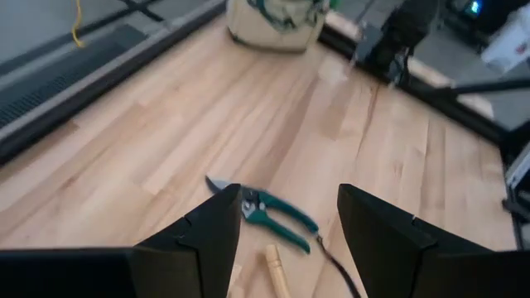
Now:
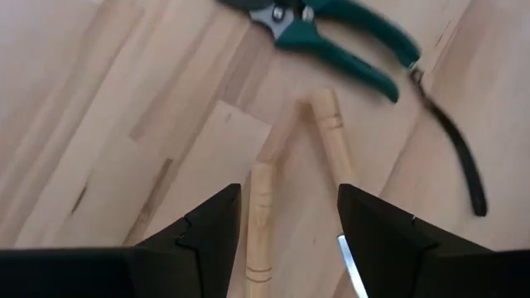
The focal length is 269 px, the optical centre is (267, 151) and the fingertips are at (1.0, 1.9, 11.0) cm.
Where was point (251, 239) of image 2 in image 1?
out of view
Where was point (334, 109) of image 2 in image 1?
[276, 256]
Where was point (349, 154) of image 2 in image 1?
[286, 283]
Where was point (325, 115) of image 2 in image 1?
[271, 259]
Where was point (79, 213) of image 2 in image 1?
out of view
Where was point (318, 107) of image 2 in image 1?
[268, 254]
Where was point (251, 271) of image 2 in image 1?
out of view
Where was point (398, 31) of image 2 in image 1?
[306, 217]
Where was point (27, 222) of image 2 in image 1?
out of view
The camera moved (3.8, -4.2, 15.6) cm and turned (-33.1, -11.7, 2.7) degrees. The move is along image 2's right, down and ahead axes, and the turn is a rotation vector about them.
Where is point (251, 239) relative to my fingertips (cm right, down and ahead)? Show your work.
In image 1: out of view, so can't triangulate
Estimated depth ≈ 17.2 cm
Right of the camera = (x − centre x) × depth / focal length = (251 − 267) × 17.2 / 269 = -1.0 cm
Down from the camera = (y − centre y) × depth / focal length = (239 − 151) × 17.2 / 269 = 5.6 cm
Offset = (right, down, depth) − fingertips = (-1.0, 5.6, 17.2) − (1.0, 1.9, 11.0) = (-2.0, 3.7, 6.2) cm
Between the fingers? no
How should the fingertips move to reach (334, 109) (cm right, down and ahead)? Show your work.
In image 1: (276, 256)
Lens distortion: small, but the shift is too small to rely on once the turn is undone
Estimated depth ≈ 16.9 cm
Right of the camera = (x − centre x) × depth / focal length = (334 − 267) × 16.9 / 269 = 4.2 cm
Down from the camera = (y − centre y) × depth / focal length = (109 − 151) × 16.9 / 269 = -2.6 cm
Offset = (right, down, depth) − fingertips = (4.2, -2.6, 16.9) − (1.0, 1.9, 11.0) = (3.2, -4.5, 5.9) cm
Between the fingers? no
